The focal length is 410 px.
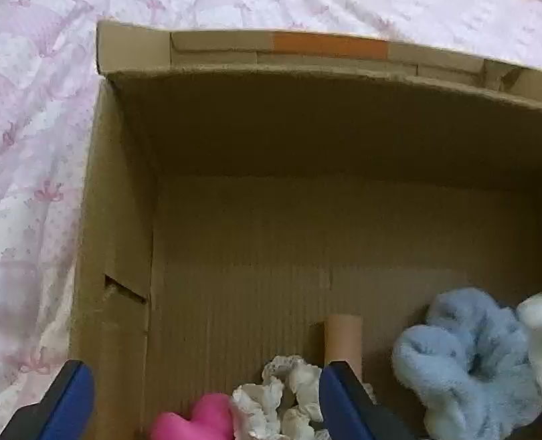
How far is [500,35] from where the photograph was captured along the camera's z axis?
58.7 centimetres

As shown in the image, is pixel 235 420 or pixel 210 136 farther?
pixel 210 136

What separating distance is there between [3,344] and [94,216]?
0.15 meters

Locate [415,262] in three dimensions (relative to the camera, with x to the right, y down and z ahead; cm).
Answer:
(9.2, 2.5, 24.8)

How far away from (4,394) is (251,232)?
0.612ft

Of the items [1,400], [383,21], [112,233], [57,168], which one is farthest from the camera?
[383,21]

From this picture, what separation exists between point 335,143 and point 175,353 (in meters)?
0.15

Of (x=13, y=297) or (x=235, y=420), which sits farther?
(x=13, y=297)

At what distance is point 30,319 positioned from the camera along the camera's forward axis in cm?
23.2

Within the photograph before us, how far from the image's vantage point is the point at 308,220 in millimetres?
252

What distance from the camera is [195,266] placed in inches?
9.42

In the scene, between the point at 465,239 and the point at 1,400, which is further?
the point at 465,239

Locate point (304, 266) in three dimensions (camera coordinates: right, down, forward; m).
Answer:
(0.020, 0.027, 0.243)

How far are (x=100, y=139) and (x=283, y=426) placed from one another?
15.8 centimetres

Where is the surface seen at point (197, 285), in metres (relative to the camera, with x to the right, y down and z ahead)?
(-0.043, 0.038, 0.236)

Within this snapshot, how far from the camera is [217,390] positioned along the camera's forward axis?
21.5 cm

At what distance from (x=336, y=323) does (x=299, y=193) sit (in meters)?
0.08

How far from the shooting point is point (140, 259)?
0.21 meters

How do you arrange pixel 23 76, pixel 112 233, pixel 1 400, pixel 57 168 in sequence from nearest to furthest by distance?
pixel 112 233 < pixel 1 400 < pixel 57 168 < pixel 23 76

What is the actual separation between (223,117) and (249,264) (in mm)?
90

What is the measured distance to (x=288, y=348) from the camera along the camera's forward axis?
227 millimetres

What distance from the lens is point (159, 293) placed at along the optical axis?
23.3cm

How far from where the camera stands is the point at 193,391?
213 millimetres
